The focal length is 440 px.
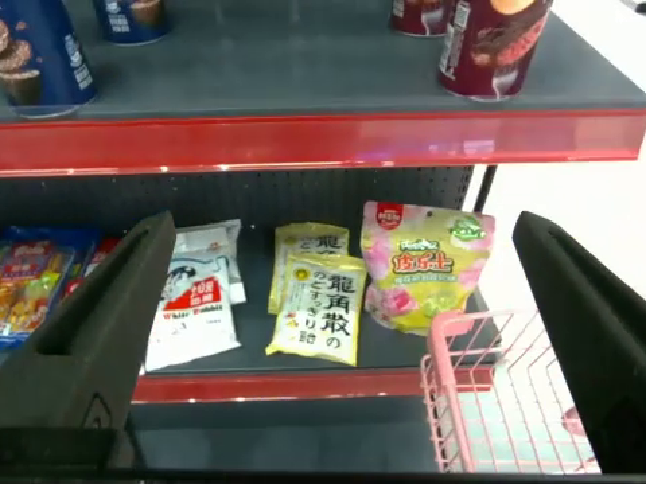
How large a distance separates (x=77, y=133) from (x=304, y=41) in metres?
0.230

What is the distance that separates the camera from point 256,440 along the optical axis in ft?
3.138

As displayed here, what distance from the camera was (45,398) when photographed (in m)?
0.066

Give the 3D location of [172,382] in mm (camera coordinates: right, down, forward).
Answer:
(-220, 206, 632)

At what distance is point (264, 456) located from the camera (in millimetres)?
938

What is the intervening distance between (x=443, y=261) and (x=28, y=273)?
671 millimetres

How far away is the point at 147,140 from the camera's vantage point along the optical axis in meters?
0.335

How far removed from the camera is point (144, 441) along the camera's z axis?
3.112 ft

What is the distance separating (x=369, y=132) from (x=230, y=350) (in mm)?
434

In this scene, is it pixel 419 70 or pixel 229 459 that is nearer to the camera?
pixel 419 70

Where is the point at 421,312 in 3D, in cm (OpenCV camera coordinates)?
(15.1, 10.9, 68.0)

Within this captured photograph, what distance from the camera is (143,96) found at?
348mm

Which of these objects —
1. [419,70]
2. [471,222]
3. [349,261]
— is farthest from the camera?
[349,261]

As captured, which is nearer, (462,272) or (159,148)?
(159,148)

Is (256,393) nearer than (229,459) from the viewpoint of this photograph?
Yes

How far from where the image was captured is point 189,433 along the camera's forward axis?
962mm

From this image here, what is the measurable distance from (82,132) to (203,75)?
11.2cm

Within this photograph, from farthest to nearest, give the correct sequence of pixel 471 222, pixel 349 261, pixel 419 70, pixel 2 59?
pixel 349 261
pixel 471 222
pixel 419 70
pixel 2 59

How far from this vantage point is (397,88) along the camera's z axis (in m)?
0.364

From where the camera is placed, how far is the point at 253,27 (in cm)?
45.4

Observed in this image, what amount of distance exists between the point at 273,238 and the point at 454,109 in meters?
0.522

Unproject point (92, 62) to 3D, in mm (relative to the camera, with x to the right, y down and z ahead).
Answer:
(-211, -164, 390)

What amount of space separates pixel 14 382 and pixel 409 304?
63.1 centimetres
